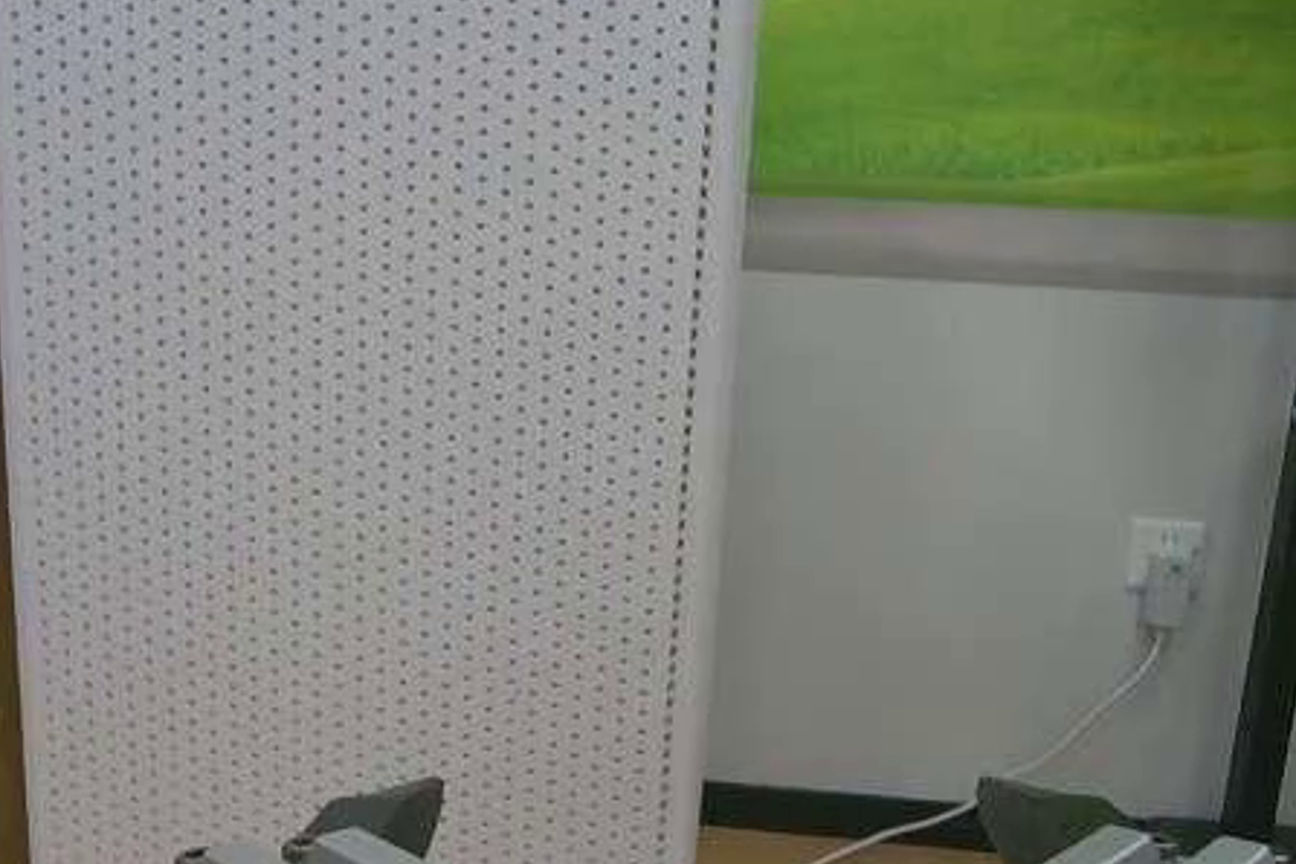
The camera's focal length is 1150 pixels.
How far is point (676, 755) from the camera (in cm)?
88.8
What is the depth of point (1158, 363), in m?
1.291
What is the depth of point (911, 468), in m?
1.340
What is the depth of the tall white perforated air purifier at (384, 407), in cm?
87.0
